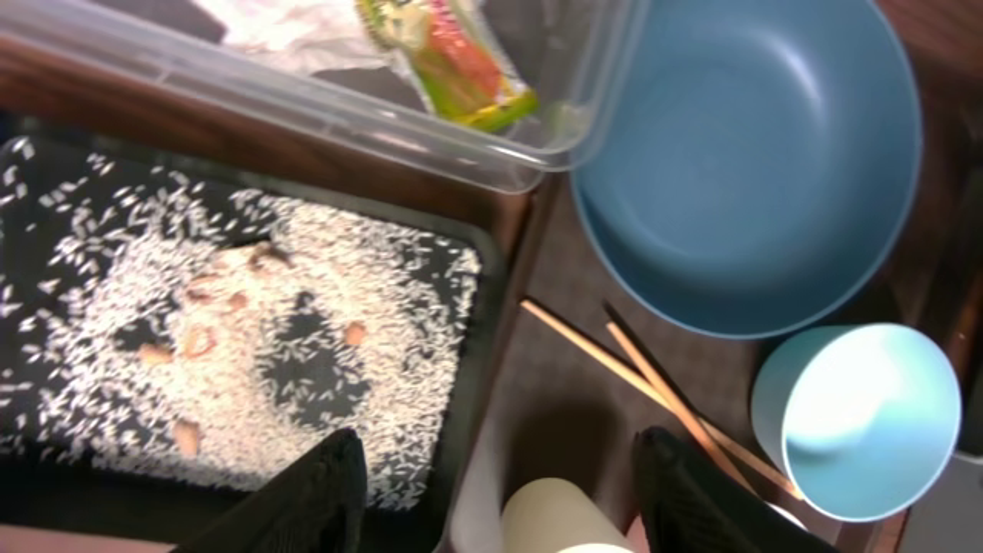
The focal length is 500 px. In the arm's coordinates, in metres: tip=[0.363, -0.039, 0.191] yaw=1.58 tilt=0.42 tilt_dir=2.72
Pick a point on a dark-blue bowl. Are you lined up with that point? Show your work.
Dark-blue bowl: at (745, 185)
Going straight down, the gripper lands at: (430, 308)
Offset right in the image ~ 0.196 m
Offset up in the image ~ 0.075 m
Image right, in the arm's axes = (cos(yaw), sin(yaw)) = (cos(1.58), sin(1.58)) = (-0.009, 1.000)
Image up, in the arm's axes = (-sin(yaw), cos(yaw)) = (-1.000, -0.009)
Move = offset right * image right + offset up * image up = 0.196 * (-0.009, 1.000) + 0.075 * (-1.000, -0.009) = (-0.077, 0.195) m
Target = tip + move = (0.363, -0.039) + (-0.077, 0.195) = (0.286, 0.156) m
Length of the move = sqrt((-0.077)**2 + 0.195**2) = 0.210 m
Lined up (within 0.02 m)? 0.210 >= 0.02, so no
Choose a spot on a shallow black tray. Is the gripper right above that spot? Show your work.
Shallow black tray: at (59, 498)
Going straight down, the gripper lands at: (430, 308)
Offset right in the image ~ -0.192 m
Offset up in the image ~ -0.095 m
Image right, in the arm's axes = (cos(yaw), sin(yaw)) = (cos(1.58), sin(1.58)) = (-0.009, 1.000)
Image up, in the arm's axes = (-sin(yaw), cos(yaw)) = (-1.000, -0.009)
Move = offset right * image right + offset up * image up = -0.192 * (-0.009, 1.000) + (-0.095) * (-1.000, -0.009) = (0.097, -0.191) m
Target = tip + move = (0.363, -0.039) + (0.097, -0.191) = (0.460, -0.230) m
Length of the move = sqrt(0.097**2 + (-0.191)**2) = 0.214 m
Lined up (within 0.02 m)? 0.214 >= 0.02, so no
